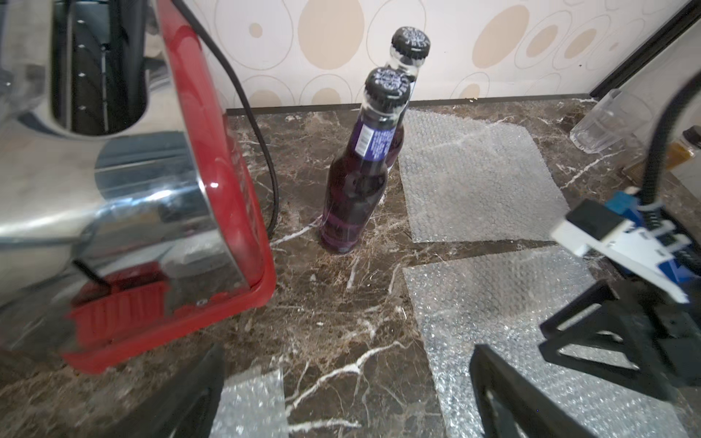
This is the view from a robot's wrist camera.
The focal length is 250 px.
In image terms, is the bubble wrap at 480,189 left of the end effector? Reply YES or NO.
NO

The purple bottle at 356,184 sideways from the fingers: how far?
right: 0.8 centimeters

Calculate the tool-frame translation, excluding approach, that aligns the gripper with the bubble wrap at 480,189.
right: 22.5 centimeters, down: 5.7 centimeters

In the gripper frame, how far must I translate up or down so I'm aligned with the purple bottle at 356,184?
up: 2.0 centimeters

